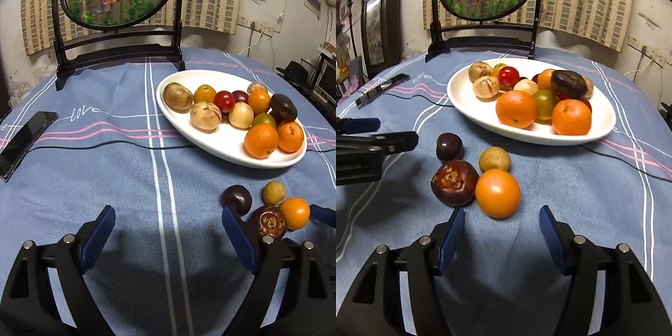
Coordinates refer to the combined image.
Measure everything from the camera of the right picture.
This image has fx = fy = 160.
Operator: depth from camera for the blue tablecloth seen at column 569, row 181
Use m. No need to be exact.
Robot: 0.14 m
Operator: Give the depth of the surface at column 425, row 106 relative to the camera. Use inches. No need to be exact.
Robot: 8 in
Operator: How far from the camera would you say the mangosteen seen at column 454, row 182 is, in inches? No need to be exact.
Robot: 5 in
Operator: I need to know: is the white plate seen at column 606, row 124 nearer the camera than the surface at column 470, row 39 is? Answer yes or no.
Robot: Yes
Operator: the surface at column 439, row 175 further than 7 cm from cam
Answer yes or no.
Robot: Yes
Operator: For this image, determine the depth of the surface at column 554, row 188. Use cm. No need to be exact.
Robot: 14 cm
